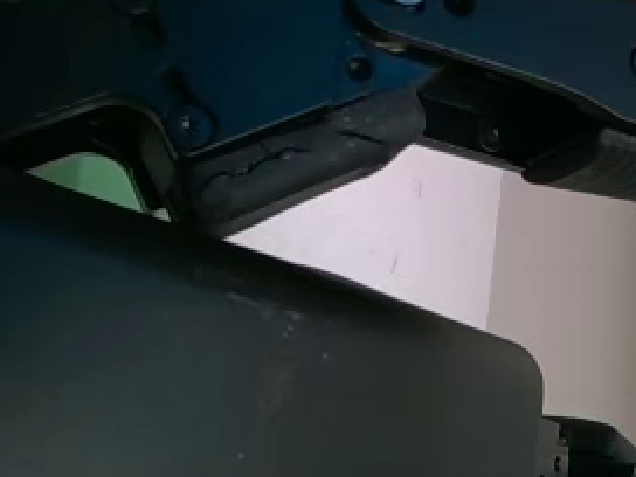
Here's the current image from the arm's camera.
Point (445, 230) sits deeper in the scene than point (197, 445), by 53.7 cm.
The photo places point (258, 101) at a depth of 8.2 cm.
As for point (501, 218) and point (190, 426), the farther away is point (501, 218).
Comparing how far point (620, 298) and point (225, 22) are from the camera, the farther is point (620, 298).
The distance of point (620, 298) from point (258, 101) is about 68.0 cm.
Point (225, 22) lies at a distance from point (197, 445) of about 3.6 cm.
